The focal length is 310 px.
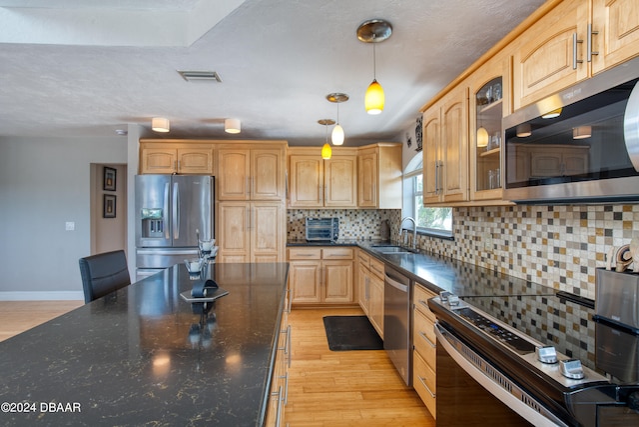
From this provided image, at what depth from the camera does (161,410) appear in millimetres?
664

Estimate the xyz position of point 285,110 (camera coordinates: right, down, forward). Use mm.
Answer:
(-360, -1074, 3260)

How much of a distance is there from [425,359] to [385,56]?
1.95 m

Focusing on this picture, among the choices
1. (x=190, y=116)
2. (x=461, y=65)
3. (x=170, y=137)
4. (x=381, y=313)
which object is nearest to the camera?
(x=461, y=65)

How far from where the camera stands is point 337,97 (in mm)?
2816

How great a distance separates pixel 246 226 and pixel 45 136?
10.9 feet

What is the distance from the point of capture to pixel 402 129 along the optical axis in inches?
160

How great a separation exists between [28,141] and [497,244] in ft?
20.1

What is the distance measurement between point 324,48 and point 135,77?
155cm

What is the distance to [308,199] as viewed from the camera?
4.38m

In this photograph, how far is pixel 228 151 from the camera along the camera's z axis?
4000 millimetres

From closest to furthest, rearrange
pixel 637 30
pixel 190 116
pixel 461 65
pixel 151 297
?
pixel 637 30, pixel 151 297, pixel 461 65, pixel 190 116

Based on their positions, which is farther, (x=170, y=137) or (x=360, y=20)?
(x=170, y=137)

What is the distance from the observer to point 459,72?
2.35m

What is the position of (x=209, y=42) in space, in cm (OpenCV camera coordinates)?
(-67, -104, 191)

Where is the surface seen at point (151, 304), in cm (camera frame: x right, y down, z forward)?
(-77, 42, 144)

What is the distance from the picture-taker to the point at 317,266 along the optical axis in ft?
13.6

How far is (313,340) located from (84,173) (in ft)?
13.6

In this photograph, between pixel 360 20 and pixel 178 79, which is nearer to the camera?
pixel 360 20

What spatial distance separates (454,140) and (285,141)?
8.00 ft

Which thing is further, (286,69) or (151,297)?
(286,69)

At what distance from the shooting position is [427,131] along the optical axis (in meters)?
2.53

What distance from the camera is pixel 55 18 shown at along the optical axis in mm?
1922
